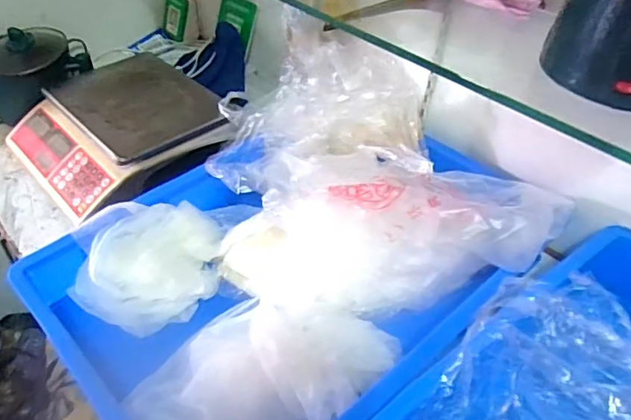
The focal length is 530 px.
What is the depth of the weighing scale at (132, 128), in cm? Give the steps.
Opposite edges: (31, 174), (201, 84)
Actual size ≈ 32.1 cm
Size in the image = sqrt((201 - 31)^2 + (174 - 84)^2) = 192 px
Depth = focal length * actual size / size in the image = 530 * 32.1 / 192 = 88.6 cm
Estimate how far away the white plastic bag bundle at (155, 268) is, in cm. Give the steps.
Opposite edges: (69, 289), (218, 288)
Actual size ≈ 19.6 cm
Size in the image = sqrt((218 - 69)^2 + (289 - 288)^2) = 149 px
Depth = focal length * actual size / size in the image = 530 * 19.6 / 149 = 69.7 cm
